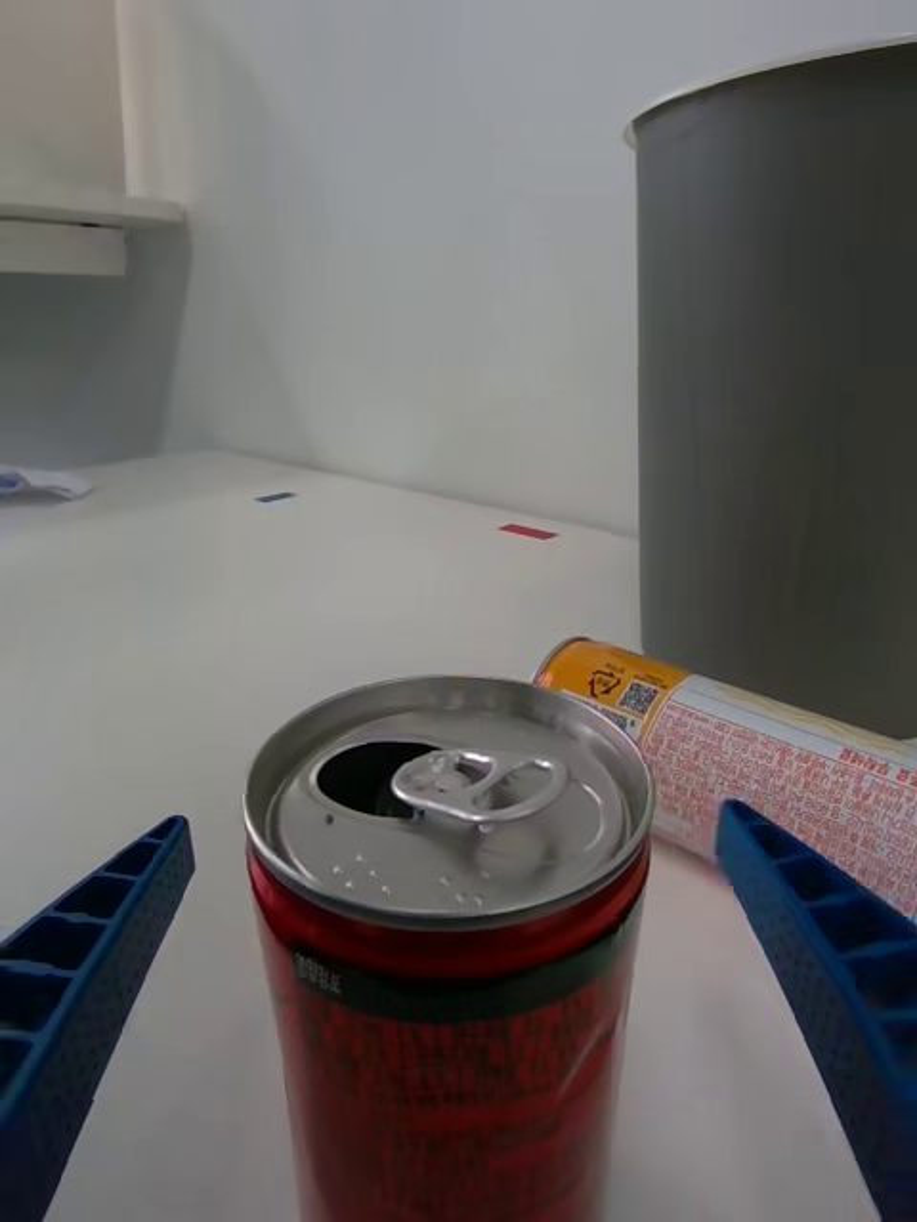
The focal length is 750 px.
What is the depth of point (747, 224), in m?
0.245
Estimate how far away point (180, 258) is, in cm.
80.0
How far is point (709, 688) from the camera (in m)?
0.228
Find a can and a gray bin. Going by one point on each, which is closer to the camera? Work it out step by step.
Can: pixel (860, 804), depth ~ 18.6 cm
Gray bin: pixel (778, 252), depth ~ 24.2 cm
Compare the depths: 18.6 < 24.2
Answer: can
